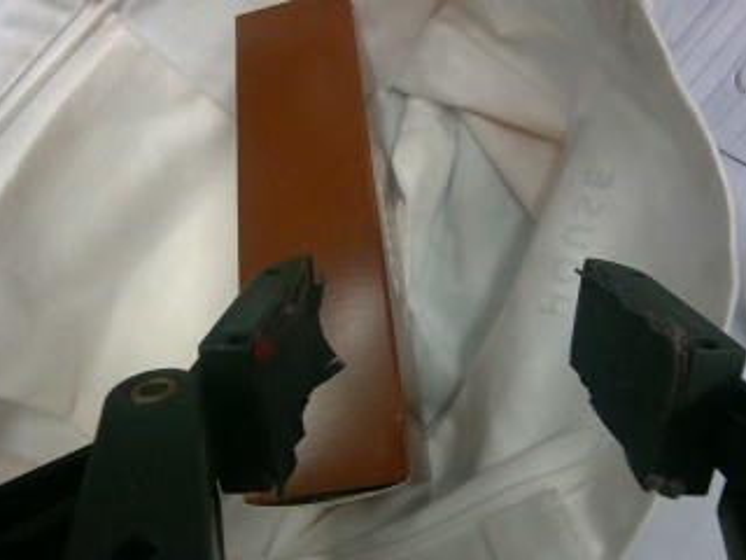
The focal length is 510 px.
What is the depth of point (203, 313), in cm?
22.5
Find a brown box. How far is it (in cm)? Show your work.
Pixel: (306, 178)
Edge pixels: (241, 253), (384, 248)
Span in the image = sqrt((384 - 241)**2 + (253 - 248)**2) = 143 px
True span ~ 4.7 cm
Depth = focal length * true span / span in the image = 510 * 4.7 / 143 = 16.8 cm
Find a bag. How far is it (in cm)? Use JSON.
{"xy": [94, 290], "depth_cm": 21.2}
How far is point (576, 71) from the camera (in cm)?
20.0
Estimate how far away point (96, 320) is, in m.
0.215
